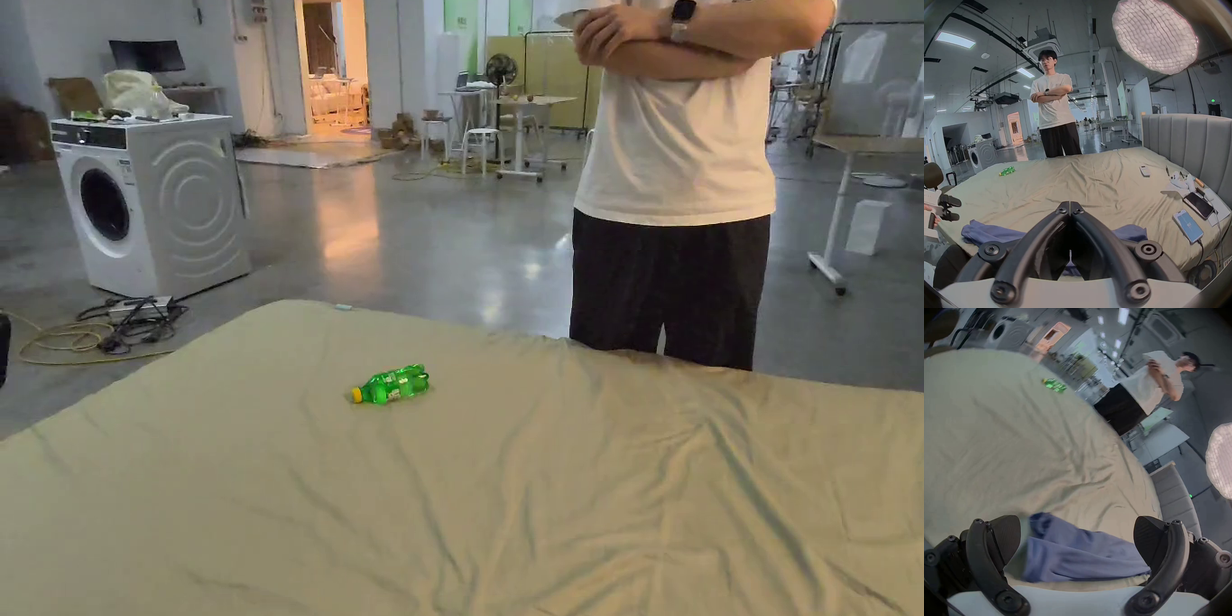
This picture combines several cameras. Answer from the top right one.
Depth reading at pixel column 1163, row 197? Roughly 0.40 m.
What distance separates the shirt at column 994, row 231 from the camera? It's 0.29 m away.
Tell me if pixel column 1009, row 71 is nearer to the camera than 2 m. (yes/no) No
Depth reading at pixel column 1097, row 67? Roughly 5.52 m from the viewpoint.
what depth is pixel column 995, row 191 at Roughly 0.63 m.
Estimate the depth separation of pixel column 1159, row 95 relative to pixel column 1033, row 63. Something like 1.97 m.
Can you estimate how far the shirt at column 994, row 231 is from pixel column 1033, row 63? Just about 5.41 m.
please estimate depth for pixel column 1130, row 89 Looks like 3.32 m.
